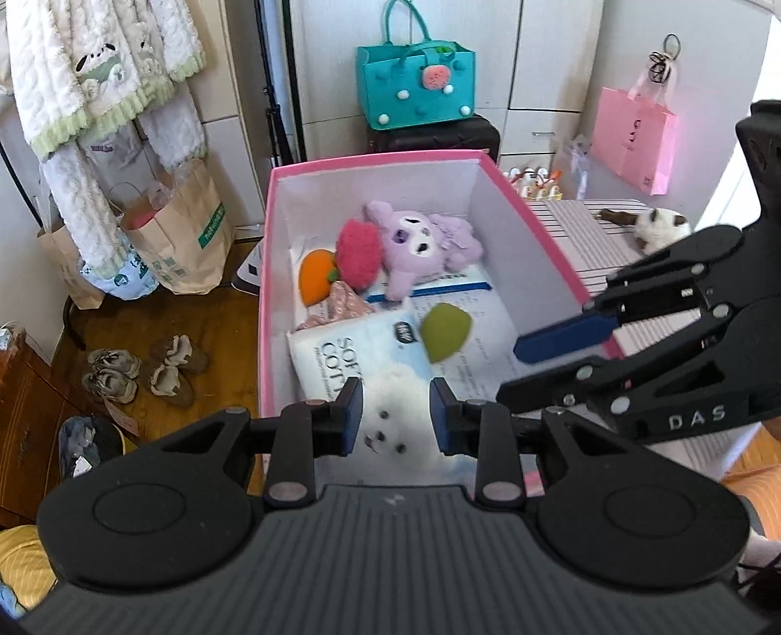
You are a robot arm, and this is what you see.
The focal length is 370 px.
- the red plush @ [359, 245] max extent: 63 mm.
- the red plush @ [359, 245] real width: 40 mm.
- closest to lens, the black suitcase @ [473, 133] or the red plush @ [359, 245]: The red plush.
